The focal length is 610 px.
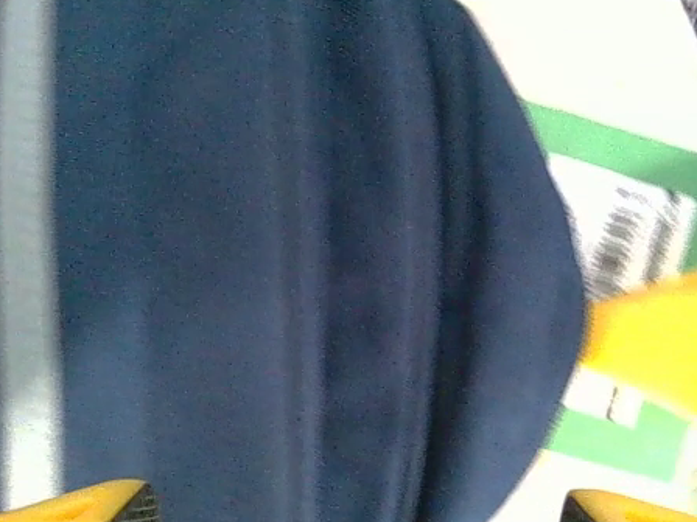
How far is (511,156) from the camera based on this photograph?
14.7 cm

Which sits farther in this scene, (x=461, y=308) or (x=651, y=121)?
(x=651, y=121)

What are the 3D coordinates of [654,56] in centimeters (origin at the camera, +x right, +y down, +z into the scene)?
(24.2, -16.2, 48.7)

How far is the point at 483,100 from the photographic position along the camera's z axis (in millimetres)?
149

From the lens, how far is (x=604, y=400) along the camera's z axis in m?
0.167

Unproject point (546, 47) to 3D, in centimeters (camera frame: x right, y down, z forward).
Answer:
(13.9, -14.9, 43.3)

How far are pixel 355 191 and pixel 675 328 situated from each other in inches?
3.25

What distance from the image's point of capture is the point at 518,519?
38.4cm

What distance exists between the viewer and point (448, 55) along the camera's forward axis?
0.494 ft

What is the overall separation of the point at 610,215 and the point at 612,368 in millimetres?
42

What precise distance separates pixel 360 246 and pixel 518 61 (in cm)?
32.9

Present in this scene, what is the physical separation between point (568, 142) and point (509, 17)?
29.1cm

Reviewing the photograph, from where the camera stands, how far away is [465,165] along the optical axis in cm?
14.7

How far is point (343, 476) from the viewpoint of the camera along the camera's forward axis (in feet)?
0.464

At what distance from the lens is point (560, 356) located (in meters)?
0.150

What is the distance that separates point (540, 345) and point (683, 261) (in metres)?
0.054

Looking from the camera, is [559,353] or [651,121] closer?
[559,353]

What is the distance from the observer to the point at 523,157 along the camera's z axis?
14.8cm

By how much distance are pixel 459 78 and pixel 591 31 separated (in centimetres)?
36.4

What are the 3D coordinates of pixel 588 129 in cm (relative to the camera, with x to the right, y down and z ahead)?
(6.5, -3.5, 16.6)
